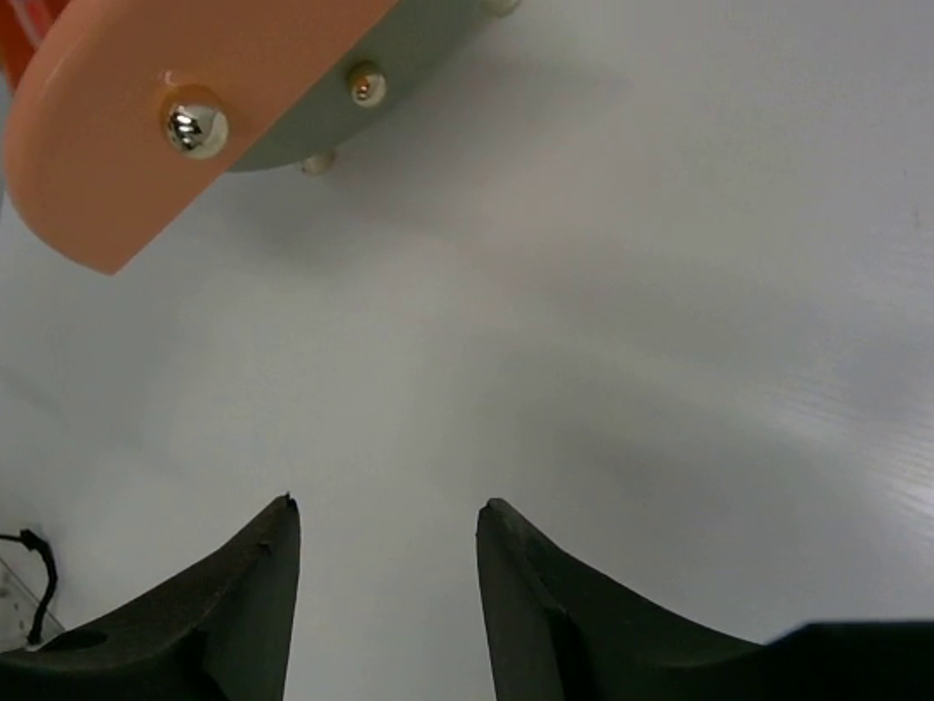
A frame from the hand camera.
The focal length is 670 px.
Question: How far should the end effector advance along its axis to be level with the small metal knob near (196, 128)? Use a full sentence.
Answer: The forward distance from the fingertips along the gripper's axis to the small metal knob near (196, 128) is 13.5 centimeters.

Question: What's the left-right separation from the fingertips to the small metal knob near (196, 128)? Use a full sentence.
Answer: For the fingers to line up with the small metal knob near (196, 128), the hand should shift 6.3 centimeters to the left.

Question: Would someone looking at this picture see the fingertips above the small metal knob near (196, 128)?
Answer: No.

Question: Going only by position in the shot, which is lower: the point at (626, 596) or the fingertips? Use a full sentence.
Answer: In the shot, the point at (626, 596) appears lower than the fingertips.

